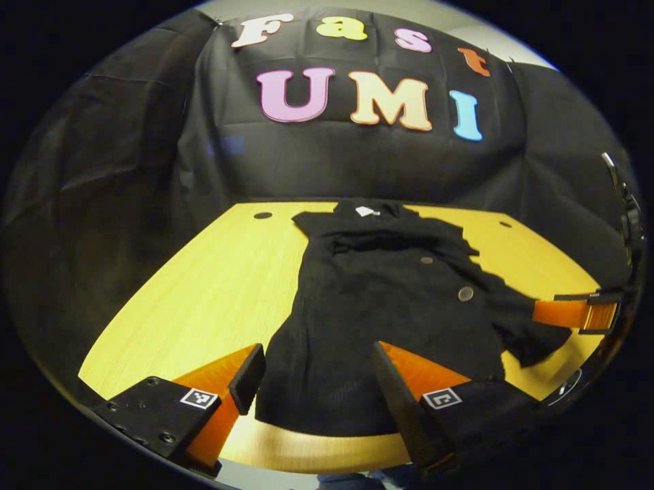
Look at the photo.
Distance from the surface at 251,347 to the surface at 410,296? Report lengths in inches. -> 8.0 inches
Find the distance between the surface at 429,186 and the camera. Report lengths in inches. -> 29.4 inches
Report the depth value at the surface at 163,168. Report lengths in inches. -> 21.5 inches
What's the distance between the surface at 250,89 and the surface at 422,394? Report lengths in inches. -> 40.6 inches
